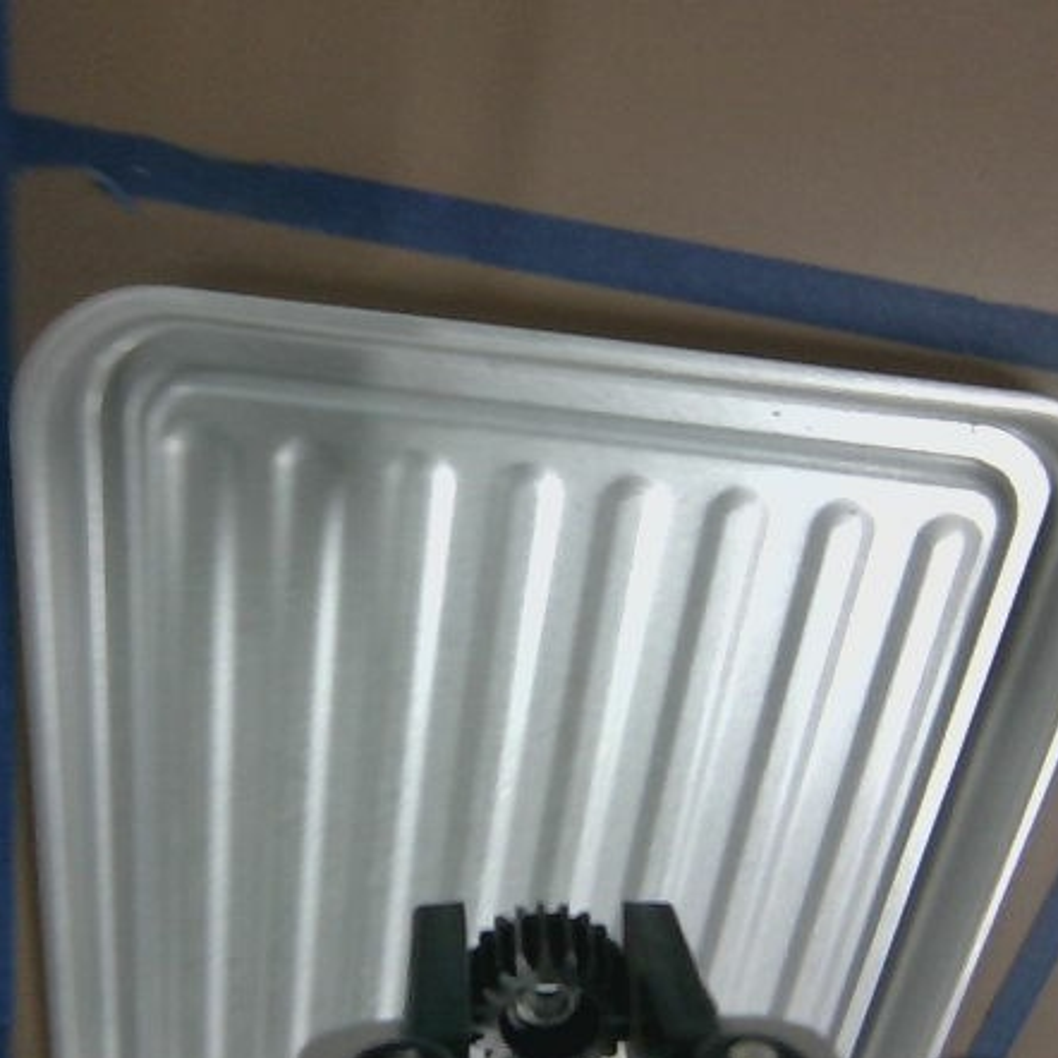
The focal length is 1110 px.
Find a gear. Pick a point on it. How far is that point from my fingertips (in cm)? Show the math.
Where the fingertips would meet: pixel (543, 975), depth ≈ 16.0 cm
Gear: pixel (549, 987), depth ≈ 13.8 cm
Ahead = object depth - fingertip depth = 13.8 - 16.0 = -2.2 cm
Right of the fingertips ≈ -0.1 cm
Down from the fingertips ≈ -0.7 cm
Distance = sqrt(ahead^2 + right^2 + down^2) = sqrt((-2.2)^2 + (-0.1)^2 + (-0.7)^2) = 2.3 cm
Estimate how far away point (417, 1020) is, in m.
0.12
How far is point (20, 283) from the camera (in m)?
0.20
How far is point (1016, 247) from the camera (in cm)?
19.0
